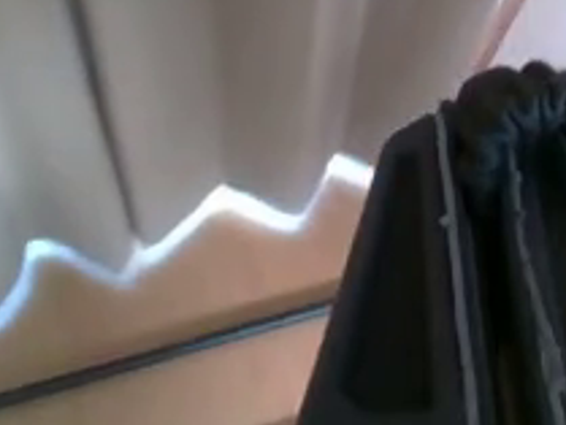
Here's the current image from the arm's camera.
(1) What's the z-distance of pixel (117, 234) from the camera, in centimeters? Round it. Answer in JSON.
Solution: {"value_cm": 116}
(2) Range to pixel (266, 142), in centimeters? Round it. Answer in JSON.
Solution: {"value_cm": 113}
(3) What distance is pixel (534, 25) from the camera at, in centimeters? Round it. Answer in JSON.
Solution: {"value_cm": 113}
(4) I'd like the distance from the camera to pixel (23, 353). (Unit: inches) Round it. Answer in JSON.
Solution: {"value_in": 50}
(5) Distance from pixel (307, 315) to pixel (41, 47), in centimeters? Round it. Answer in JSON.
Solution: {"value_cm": 61}
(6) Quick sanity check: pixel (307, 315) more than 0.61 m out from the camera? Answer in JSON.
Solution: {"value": true}
